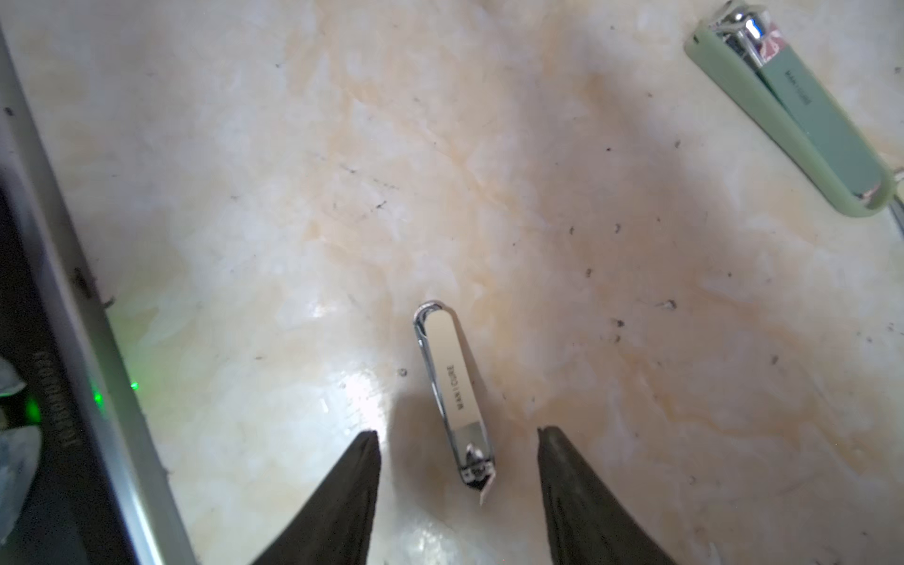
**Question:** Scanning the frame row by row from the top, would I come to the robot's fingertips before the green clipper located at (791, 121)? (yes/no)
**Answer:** No

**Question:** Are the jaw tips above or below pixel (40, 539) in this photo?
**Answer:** Above

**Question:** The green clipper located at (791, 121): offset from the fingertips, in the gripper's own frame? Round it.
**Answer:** Right: 5 inches, up: 3 inches and forward: 2 inches

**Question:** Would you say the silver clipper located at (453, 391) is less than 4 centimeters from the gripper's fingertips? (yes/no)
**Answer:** Yes

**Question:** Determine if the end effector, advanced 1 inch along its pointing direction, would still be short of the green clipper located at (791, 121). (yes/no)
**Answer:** Yes

